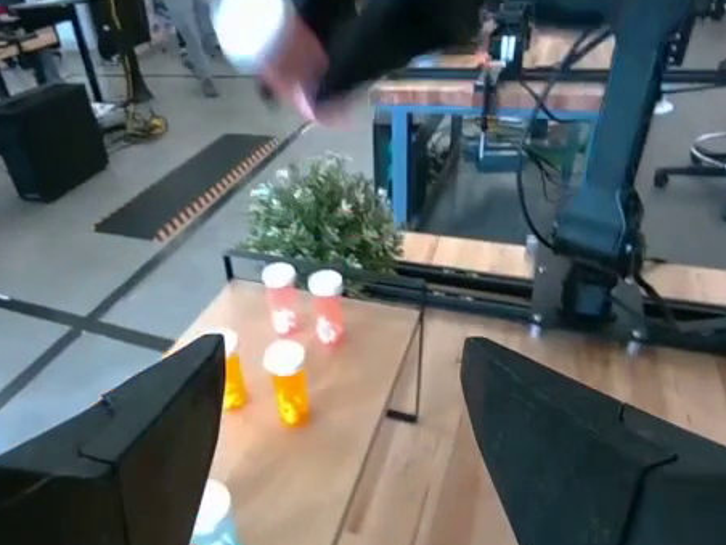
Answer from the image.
From the salmon bottles at (325, 306), how far is pixel (481, 290)?
1.2 feet
what depth is pixel (203, 470) at
0.3 feet
I need to know which of pixel (481, 290) and the salmon bottles at (325, 306) is farther from the camera.
pixel (481, 290)
What's the length of the vector from pixel (34, 73) to pixel (558, 433)?
13.0 feet
Range to pixel (34, 73)?
10.2 feet
Along the viewing direction, how far away is pixel (97, 311)?
6.8 feet
